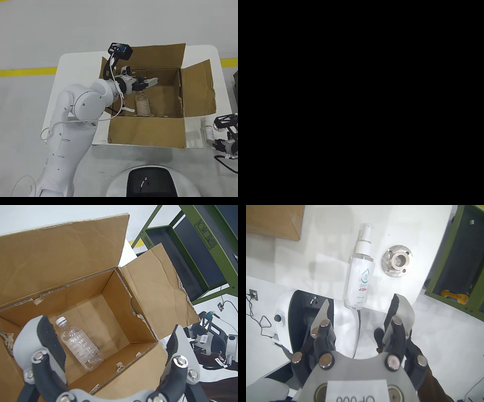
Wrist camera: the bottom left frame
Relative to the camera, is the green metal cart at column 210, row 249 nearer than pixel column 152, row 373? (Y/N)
N.
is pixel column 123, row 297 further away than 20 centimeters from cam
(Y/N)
Y.
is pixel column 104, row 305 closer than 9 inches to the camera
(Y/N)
N.
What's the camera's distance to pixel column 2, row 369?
About 16.2 centimeters.
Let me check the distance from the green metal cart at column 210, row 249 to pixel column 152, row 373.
About 72.5 centimeters.
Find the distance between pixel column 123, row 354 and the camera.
About 37.2 centimeters.
